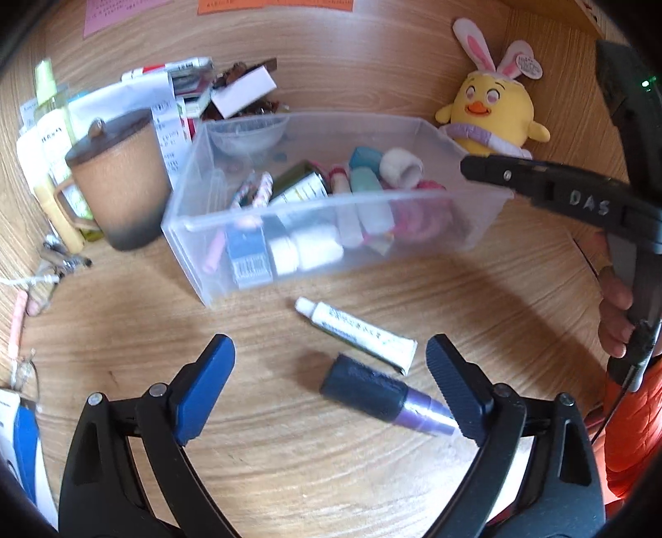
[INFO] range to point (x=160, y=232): 199 mm.
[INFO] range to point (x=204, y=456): 103 mm.
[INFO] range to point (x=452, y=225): 184 mm.
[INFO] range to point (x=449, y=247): 213 mm.
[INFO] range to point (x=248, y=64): 248 mm.
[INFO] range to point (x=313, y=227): 144 mm.
